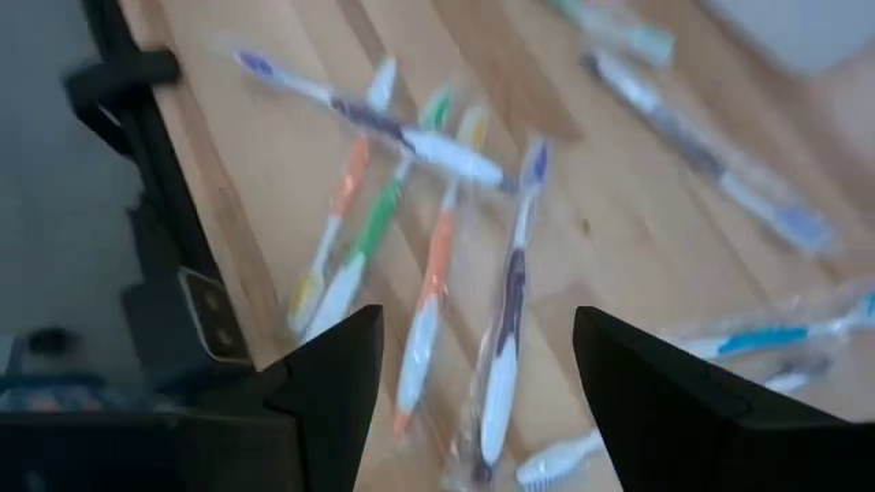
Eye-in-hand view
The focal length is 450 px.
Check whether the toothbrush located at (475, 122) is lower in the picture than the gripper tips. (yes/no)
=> No
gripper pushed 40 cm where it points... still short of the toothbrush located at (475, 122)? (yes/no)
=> No
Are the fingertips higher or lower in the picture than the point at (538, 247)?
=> Lower
